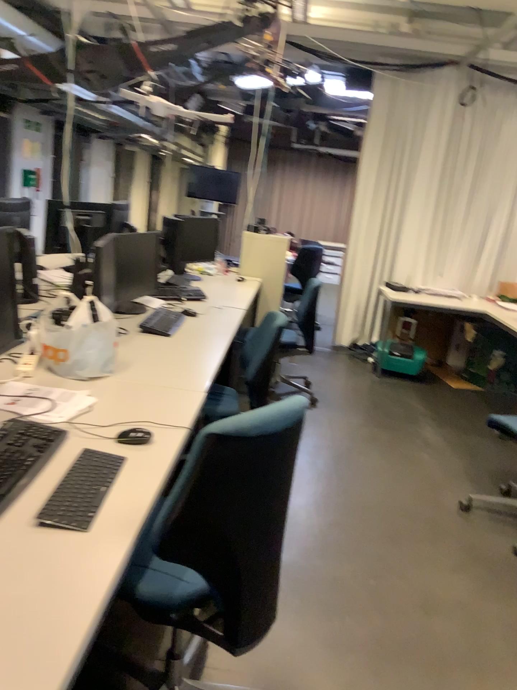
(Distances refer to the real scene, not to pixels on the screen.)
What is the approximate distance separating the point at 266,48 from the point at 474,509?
2.55m

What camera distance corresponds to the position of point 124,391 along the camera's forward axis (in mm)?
1985

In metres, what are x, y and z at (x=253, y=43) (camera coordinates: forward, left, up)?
(2.84, 0.03, 1.49)

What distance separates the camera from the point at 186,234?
452cm

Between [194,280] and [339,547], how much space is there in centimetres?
226

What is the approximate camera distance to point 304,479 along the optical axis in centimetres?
307

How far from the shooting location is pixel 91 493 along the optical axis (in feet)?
4.27

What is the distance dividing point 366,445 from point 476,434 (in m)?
0.96

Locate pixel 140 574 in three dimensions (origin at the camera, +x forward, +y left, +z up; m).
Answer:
(1.37, 0.29, -0.55)

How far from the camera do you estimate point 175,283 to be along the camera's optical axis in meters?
3.66

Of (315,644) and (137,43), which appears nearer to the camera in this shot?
(315,644)

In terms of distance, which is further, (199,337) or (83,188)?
(83,188)

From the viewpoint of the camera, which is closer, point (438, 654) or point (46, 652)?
point (46, 652)

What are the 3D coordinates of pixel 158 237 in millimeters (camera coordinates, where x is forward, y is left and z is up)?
(3689, 649, 681)

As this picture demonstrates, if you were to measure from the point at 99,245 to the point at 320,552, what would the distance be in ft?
5.22

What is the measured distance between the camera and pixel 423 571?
241 centimetres

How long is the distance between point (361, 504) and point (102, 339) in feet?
5.20

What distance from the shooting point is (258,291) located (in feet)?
15.0

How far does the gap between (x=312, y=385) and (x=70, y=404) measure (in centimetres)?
305

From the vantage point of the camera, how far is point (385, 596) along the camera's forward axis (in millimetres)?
2225

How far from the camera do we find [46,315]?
7.01 feet

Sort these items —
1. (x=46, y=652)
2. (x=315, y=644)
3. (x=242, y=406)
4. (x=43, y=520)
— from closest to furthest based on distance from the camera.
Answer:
(x=46, y=652) < (x=43, y=520) < (x=315, y=644) < (x=242, y=406)

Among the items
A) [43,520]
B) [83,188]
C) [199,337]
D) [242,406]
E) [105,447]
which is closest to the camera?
[43,520]
